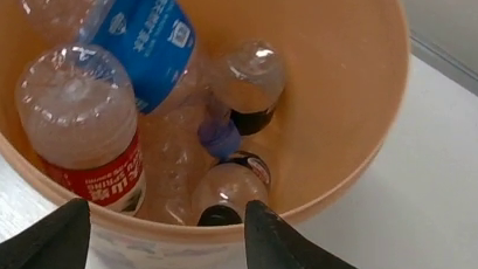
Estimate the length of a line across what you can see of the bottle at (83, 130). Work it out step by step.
True size: about 5.7 cm
Edges: (28, 138), (135, 124)
Size in the image = sqrt((135 - 28)^2 + (138 - 124)^2) = 108 px
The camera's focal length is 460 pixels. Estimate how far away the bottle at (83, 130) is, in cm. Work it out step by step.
Distance from the camera = focal length * true size / size in the image = 460 * 5.7 / 108 = 24.3 cm
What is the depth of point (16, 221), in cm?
42.9
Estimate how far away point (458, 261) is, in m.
0.456
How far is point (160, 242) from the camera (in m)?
0.207
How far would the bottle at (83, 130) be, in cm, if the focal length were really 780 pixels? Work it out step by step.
Distance from the camera = focal length * true size / size in the image = 780 * 5.7 / 108 = 41.2 cm
